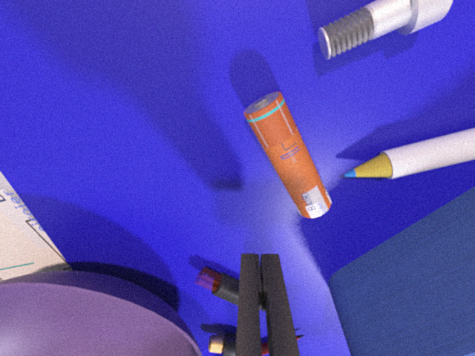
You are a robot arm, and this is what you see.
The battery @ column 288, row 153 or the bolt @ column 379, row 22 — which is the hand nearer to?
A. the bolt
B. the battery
B
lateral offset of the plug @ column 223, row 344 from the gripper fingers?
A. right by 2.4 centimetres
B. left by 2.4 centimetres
B
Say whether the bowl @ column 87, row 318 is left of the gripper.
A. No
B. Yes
B
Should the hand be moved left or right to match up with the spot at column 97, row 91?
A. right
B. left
B
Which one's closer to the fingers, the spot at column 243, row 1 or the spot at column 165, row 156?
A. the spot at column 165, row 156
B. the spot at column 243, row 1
A
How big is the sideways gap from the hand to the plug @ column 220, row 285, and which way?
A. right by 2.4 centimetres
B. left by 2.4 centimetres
B
